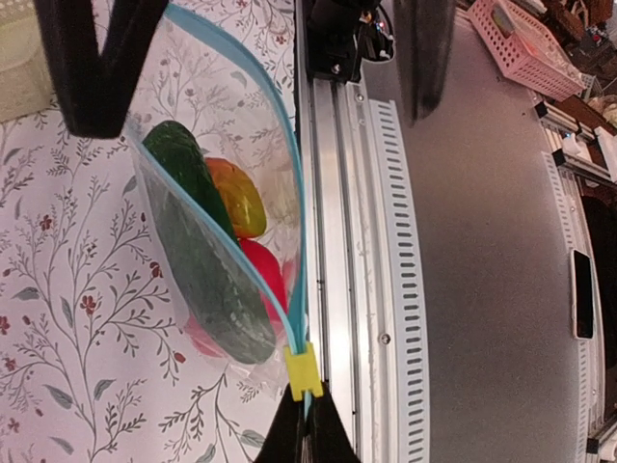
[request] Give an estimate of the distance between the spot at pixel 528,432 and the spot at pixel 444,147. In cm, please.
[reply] Approximately 41.0 centimetres.
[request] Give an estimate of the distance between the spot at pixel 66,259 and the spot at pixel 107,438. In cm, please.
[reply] Approximately 15.9 centimetres.
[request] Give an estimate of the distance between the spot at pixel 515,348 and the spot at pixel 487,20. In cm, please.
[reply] Approximately 60.8 centimetres.
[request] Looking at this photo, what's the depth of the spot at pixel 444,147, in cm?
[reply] Approximately 39.8 centimetres.
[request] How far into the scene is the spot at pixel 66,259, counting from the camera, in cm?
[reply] Close to 23.7 centimetres.
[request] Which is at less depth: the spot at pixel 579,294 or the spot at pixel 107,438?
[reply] The spot at pixel 107,438 is nearer the lens.
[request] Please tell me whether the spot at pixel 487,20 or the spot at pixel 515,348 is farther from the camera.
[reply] Probably the spot at pixel 487,20.
